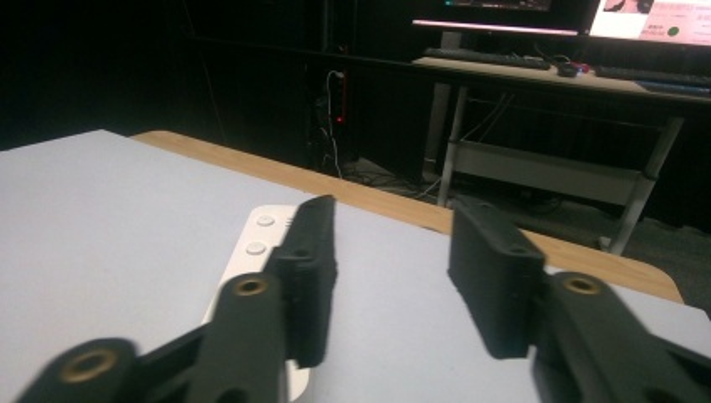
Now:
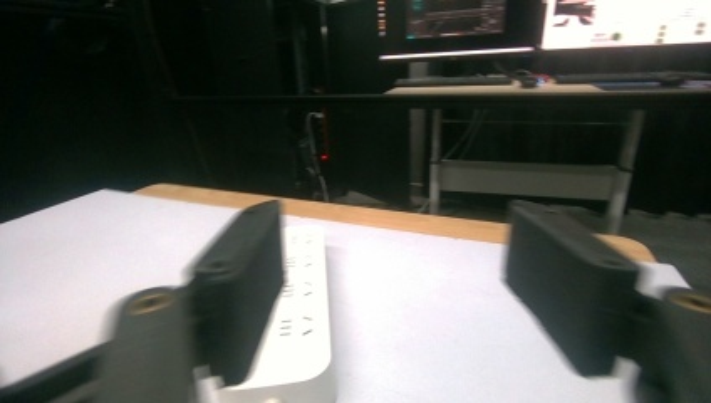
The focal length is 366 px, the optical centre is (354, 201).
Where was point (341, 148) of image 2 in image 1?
[358, 113]
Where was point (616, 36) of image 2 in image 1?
[672, 30]
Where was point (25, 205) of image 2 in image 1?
[28, 132]
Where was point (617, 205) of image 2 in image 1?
[634, 212]
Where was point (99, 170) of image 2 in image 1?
[107, 105]
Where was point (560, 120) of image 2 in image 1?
[591, 114]
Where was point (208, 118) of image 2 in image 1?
[225, 63]
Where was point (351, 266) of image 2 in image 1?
[348, 257]
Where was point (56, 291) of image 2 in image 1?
[32, 240]
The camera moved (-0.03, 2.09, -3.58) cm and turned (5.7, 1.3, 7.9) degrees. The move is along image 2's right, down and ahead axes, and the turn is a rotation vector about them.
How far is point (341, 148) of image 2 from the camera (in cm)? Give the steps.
Same point in image 1: (358, 113)
Lens distortion: small
With the camera's turn undone = (358, 113) rotated by (-5.7, -1.3, -7.9) degrees = (340, 151)
Shift in y = 151 - 148 = 3 px, too small to triangulate
Depth: about 227.2 cm
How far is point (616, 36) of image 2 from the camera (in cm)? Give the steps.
Same point in image 1: (672, 30)
Lens distortion: small
With the camera's turn undone = (672, 30) rotated by (-5.7, -1.3, -7.9) degrees = (622, 37)
Shift in x = 622 - 616 = 6 px, too small to triangulate
Depth: about 140.8 cm
